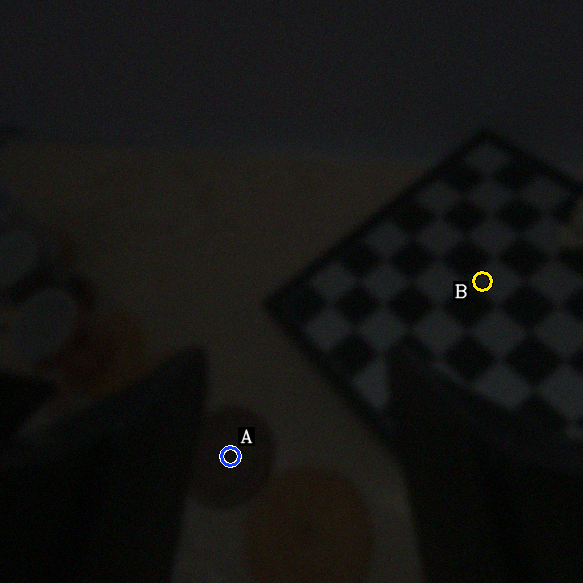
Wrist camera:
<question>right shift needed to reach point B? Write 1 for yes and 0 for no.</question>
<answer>1</answer>
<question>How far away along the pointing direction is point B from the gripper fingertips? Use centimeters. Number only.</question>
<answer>21.2</answer>
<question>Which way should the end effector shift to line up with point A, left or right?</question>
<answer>left</answer>
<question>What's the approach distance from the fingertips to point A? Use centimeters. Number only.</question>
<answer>8.4</answer>
